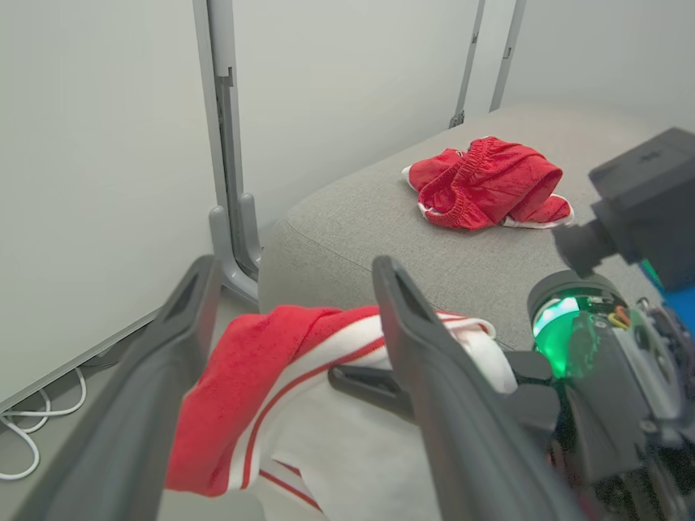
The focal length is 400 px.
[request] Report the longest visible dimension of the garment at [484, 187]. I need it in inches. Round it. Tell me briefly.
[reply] Measured along its longest side, the garment at [484, 187] is about 7 in.
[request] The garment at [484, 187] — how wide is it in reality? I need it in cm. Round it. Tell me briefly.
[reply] The width across the garment at [484, 187] works out to 11 cm.
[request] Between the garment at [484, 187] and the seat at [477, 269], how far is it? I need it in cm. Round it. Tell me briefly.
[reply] As the crow flies, the seat at [477, 269] to the garment at [484, 187] is 11 cm.
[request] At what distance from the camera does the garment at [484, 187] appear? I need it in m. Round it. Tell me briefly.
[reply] The garment at [484, 187] sits 0.48 m from the camera.
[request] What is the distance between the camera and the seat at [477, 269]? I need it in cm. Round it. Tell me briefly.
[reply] The depth of the seat at [477, 269] is 44 cm.
